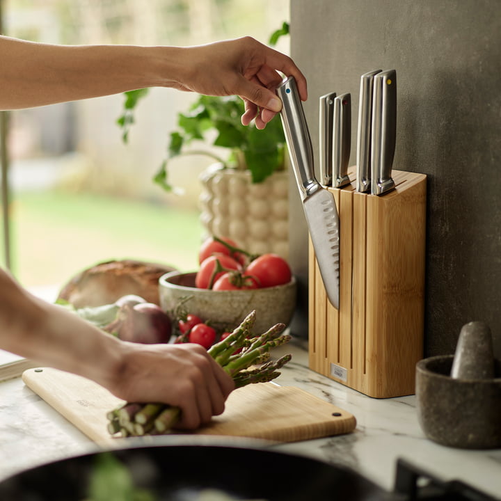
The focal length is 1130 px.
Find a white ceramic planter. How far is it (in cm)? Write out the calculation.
Position in the image: (246, 209)
Edges: (200, 179), (288, 236)
Apparent size = √((288 - 200)² + (236 - 179)²) = 105 px
Actual size ≈ 15.3 cm
Distance from the camera = focal length · actual size / apparent size = 1130 · 15.3 / 105 = 164.7 cm
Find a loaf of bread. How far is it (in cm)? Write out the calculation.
Position in the image: (113, 283)
Edges: (59, 293), (173, 269)
Apparent size = √((173 - 59)² + (293 - 269)²) = 116 px
Actual size ≈ 16.8 cm
Distance from the camera = focal length · actual size / apparent size = 1130 · 16.8 / 116 = 163.7 cm
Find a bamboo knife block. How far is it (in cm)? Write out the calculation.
Position in the image: (373, 291)
Edges: (360, 391), (394, 172)
Apparent size = √((394 - 360)² + (391 - 172)²) = 222 px
Actual size ≈ 23.9 cm
Distance from the camera = focal length · actual size / apparent size = 1130 · 23.9 / 222 = 121.7 cm
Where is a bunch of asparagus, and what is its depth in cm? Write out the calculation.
Position in the image: (228, 359)
Edges: (111, 434), (284, 334)
Apparent size = √((284 - 111)² + (434 - 334)²) = 200 px
Actual size ≈ 21.5 cm
Distance from the camera = focal length · actual size / apparent size = 1130 · 21.5 / 200 = 121.5 cm
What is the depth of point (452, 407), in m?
1.07
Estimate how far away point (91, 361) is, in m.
1.07
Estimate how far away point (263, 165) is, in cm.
160.4
